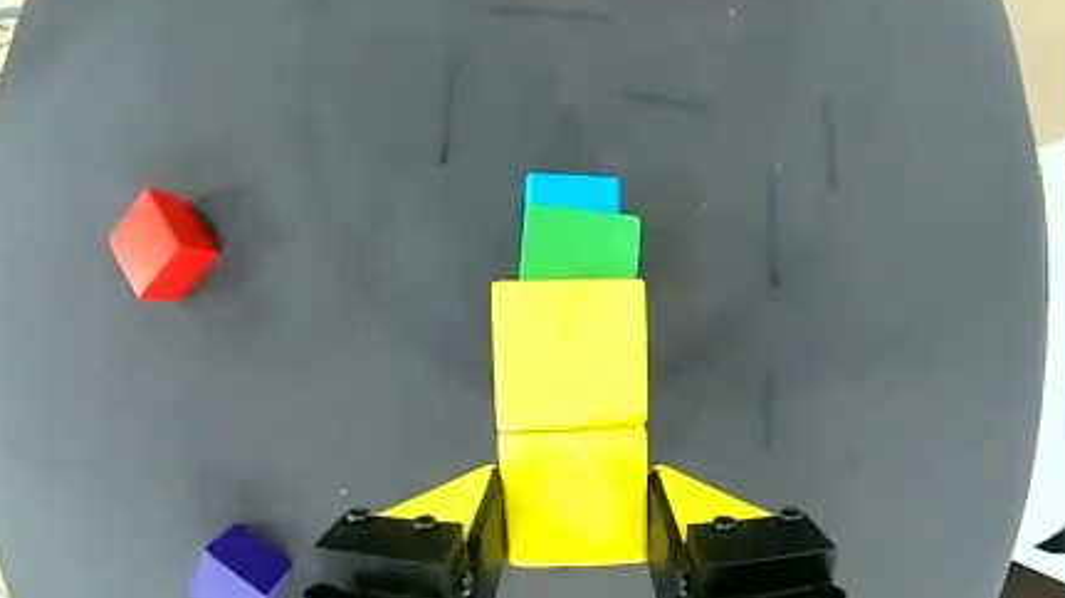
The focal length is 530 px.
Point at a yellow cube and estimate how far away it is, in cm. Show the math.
Position in the image: (569, 339)
Opposite edges: (492, 355), (646, 355)
Size in the image = 646 - 492 = 154 px
Real size ~ 2.9 cm
Depth = focal length * real size / size in the image = 530 * 2.9 / 154 = 10.0 cm
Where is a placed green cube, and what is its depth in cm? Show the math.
Position in the image: (569, 245)
Opposite edges: (522, 242), (638, 242)
Size in the image = 638 - 522 = 116 px
Real size ~ 3.0 cm
Depth = focal length * real size / size in the image = 530 * 3.0 / 116 = 13.7 cm
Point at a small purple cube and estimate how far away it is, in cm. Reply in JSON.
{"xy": [240, 572], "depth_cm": 13.8}
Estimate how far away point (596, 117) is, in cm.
19.4
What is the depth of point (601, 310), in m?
0.100
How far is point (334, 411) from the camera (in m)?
0.174
